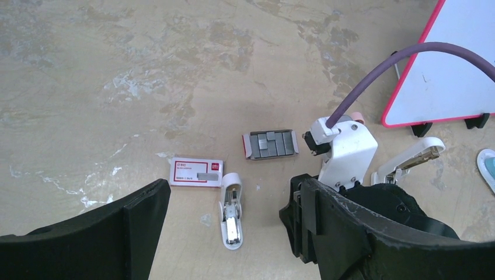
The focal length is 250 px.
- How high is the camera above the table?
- About 35.7 cm.
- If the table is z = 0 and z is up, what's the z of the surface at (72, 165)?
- About 0.0 cm.
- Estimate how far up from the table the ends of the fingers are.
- About 21.0 cm.
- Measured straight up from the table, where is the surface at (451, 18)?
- About 15.9 cm.
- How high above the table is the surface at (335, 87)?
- About 0.0 cm.
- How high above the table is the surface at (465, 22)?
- About 15.6 cm.
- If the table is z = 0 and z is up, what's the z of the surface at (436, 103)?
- About 6.1 cm.
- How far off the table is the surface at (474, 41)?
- About 13.6 cm.
